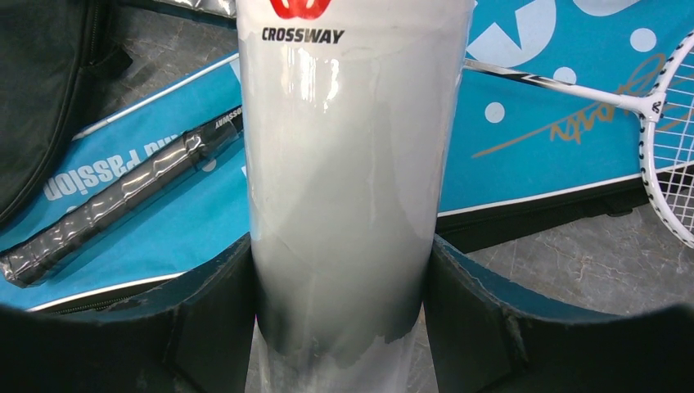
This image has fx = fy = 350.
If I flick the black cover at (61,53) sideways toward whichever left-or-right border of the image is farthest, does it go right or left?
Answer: right
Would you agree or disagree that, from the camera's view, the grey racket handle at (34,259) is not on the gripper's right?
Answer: agree
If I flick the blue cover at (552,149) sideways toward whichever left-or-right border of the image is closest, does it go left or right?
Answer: right
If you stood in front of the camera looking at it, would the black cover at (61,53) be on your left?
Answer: no
